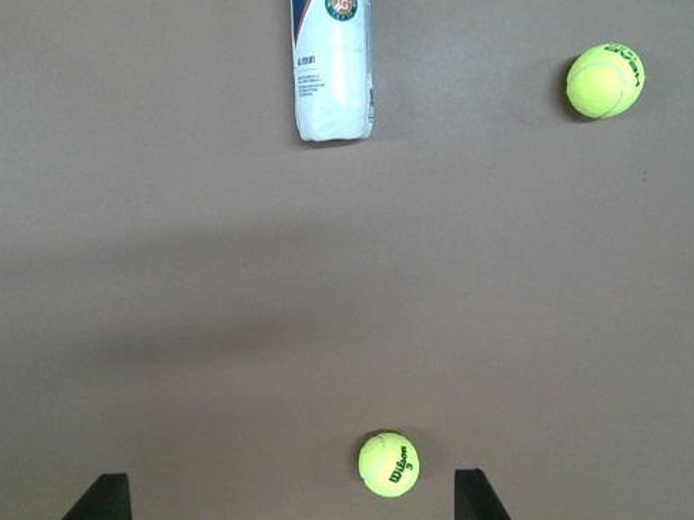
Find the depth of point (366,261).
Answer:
59.5 centimeters
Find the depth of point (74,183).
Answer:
57.4 centimeters
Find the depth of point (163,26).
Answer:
54.4 centimeters
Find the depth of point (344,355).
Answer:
61.7 centimeters
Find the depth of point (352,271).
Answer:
59.7 centimeters
